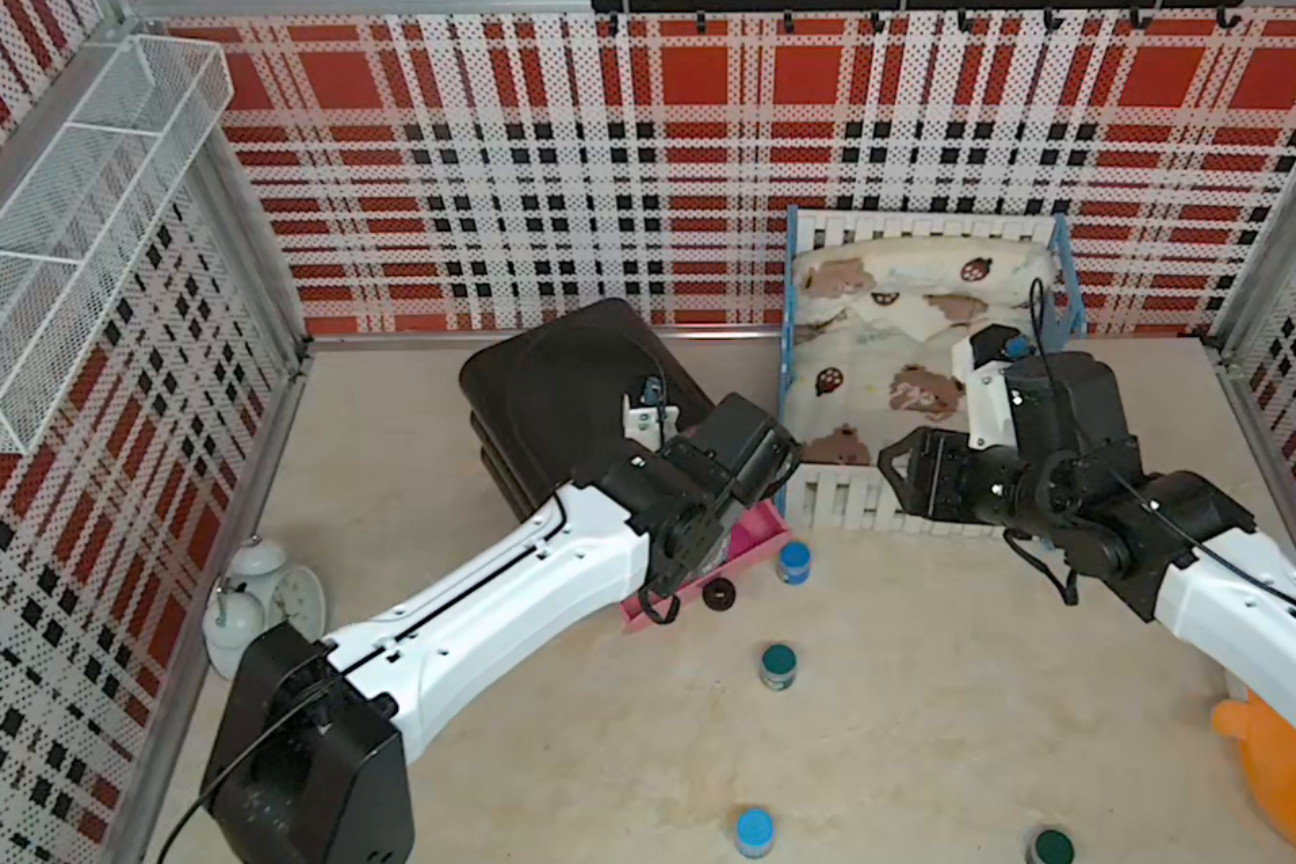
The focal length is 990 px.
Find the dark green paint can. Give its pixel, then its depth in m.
(1048, 856), 0.816 m
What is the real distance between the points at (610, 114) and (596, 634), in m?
0.542
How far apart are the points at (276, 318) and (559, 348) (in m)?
0.450
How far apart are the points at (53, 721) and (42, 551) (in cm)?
14.3
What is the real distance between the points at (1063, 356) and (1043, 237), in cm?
45.8
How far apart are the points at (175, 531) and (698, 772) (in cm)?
60.2
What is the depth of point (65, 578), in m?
0.855
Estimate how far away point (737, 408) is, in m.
0.663
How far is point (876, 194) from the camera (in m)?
1.143
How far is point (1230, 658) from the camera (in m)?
0.532
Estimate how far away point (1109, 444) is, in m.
0.613
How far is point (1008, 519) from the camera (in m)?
0.682
